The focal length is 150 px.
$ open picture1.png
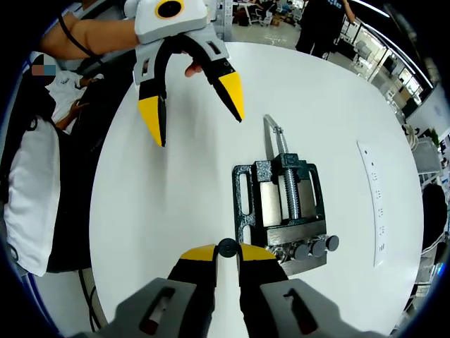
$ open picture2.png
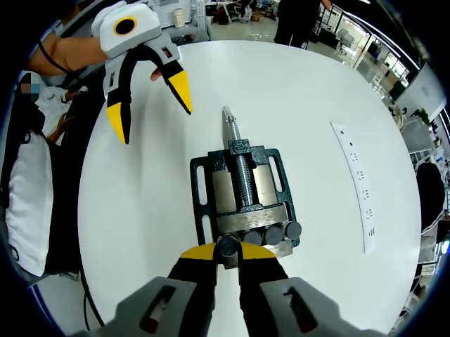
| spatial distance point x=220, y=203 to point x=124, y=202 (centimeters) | 16.1 |
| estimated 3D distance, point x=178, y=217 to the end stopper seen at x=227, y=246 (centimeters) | 9.8 |
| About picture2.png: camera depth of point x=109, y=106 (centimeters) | 11.5 |
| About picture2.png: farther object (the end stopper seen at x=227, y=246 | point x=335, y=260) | point x=335, y=260 |
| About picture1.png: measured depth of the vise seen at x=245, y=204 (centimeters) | 19.7 |
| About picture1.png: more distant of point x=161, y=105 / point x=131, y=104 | point x=131, y=104 |
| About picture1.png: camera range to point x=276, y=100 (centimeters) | 27.2 |
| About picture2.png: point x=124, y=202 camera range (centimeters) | 19.7 |
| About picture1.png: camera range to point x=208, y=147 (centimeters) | 23.0 |
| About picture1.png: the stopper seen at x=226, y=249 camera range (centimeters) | 11.9 |
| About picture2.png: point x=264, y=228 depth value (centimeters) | 15.0 |
